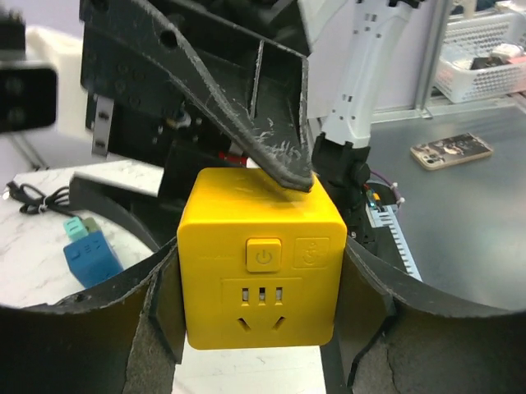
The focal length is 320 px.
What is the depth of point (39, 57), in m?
0.17
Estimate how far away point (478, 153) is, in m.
0.64
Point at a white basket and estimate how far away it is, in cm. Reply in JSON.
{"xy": [485, 66], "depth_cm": 78.0}
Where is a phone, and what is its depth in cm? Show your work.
Pixel: (450, 152)
Edge pixels: (415, 160), (487, 143)
Size in the image = √((487 − 415)² + (160 − 143)²) = 74 px
Actual size ≈ 15.5 cm
Depth = focal length × actual size ÷ size in the image = 320 × 15.5 ÷ 74 = 67.0 cm
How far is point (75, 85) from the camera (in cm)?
17.5
